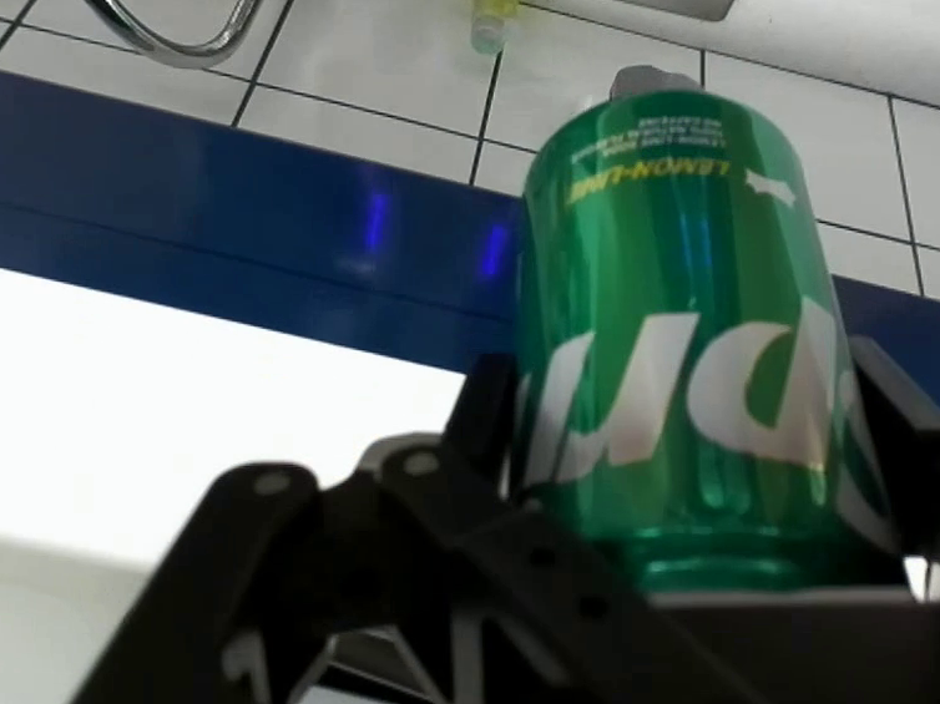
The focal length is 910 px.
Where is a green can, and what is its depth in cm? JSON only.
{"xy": [695, 455], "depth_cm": 12.4}
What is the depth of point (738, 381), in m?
0.129
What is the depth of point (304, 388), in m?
0.282
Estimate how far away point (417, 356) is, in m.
0.264
